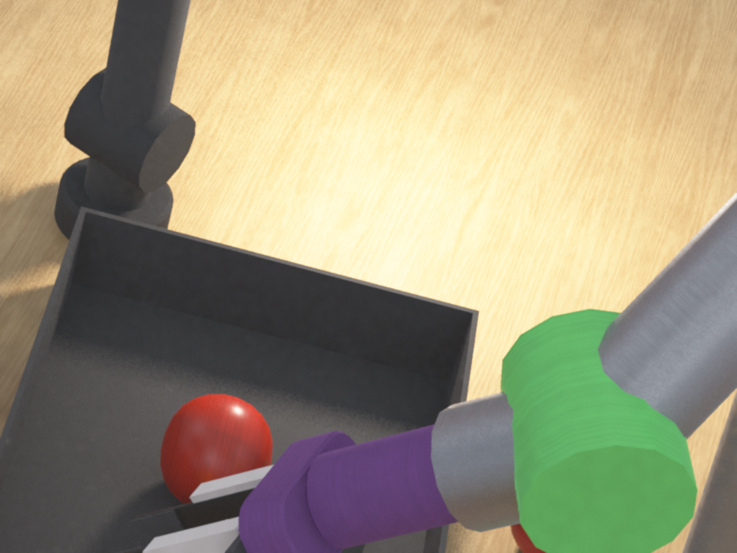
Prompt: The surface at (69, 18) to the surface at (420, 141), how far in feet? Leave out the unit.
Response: 1.0

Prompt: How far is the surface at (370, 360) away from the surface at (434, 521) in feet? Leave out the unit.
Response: 2.2

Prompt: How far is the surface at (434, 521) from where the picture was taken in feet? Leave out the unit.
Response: 3.7

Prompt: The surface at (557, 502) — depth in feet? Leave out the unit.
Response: 3.5

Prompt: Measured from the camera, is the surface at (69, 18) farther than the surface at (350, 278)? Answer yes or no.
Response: yes

